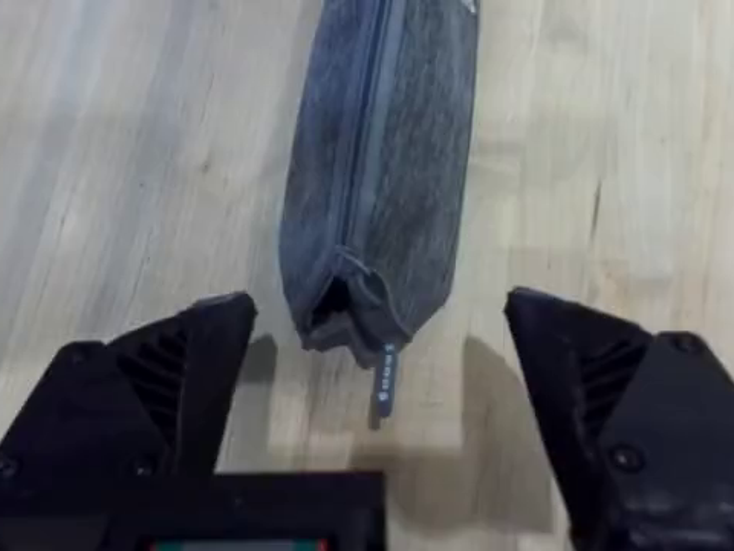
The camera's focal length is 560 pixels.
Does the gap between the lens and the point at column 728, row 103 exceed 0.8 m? no
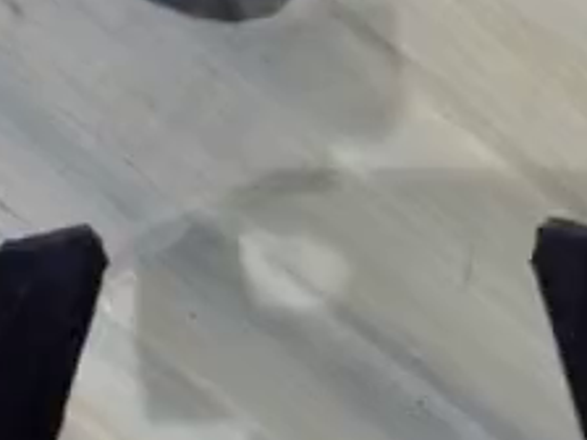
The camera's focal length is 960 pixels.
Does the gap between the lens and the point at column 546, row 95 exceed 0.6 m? no
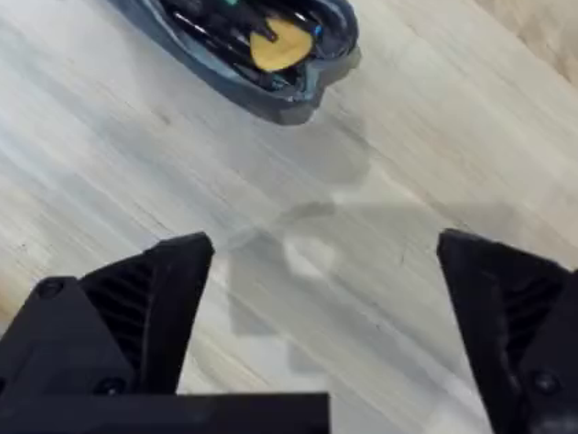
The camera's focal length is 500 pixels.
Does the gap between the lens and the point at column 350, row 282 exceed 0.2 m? yes
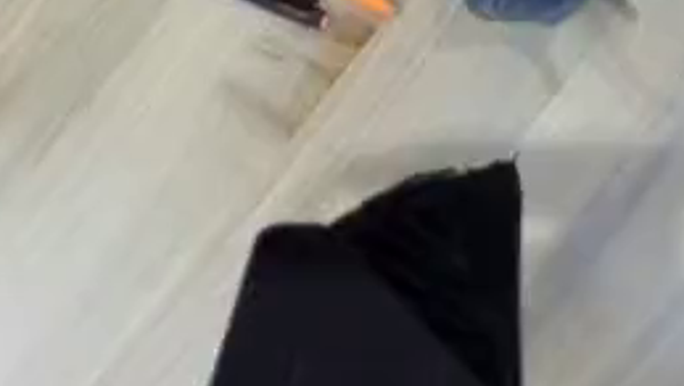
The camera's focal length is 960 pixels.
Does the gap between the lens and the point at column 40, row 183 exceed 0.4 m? yes
